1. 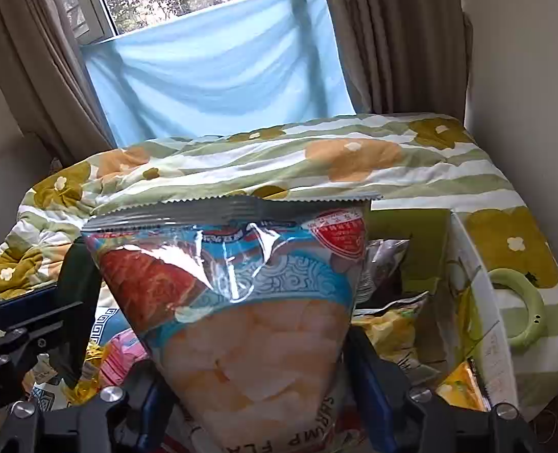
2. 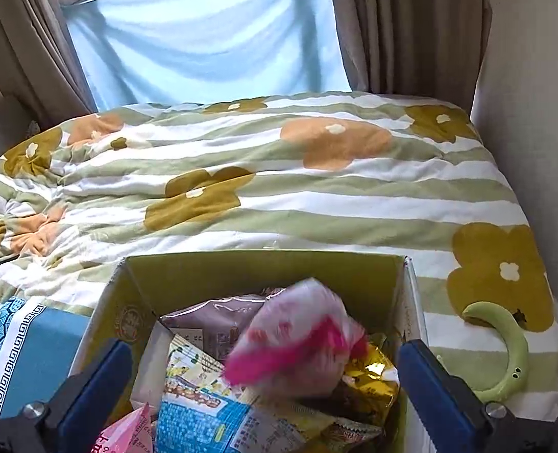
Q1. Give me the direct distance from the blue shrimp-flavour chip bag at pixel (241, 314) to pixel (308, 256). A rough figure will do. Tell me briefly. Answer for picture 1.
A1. Straight line: 3 centimeters.

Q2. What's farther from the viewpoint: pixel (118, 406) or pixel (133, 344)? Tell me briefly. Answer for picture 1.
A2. It's pixel (133, 344).

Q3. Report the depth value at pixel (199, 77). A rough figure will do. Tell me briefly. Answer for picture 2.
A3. It's 128 centimeters away.

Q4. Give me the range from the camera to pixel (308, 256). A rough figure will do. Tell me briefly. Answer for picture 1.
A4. About 10 centimeters from the camera.

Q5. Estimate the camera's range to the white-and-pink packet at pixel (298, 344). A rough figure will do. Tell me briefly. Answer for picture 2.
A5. About 17 centimeters.

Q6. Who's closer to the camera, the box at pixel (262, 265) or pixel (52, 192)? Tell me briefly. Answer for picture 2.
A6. the box at pixel (262, 265)

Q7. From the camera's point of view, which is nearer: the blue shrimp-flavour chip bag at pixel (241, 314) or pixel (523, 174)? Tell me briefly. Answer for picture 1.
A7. The blue shrimp-flavour chip bag at pixel (241, 314) is in front.

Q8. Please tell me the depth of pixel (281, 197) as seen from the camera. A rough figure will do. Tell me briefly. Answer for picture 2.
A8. 70 centimeters.

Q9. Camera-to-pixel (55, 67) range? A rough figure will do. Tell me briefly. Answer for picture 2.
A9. It's about 103 centimeters away.

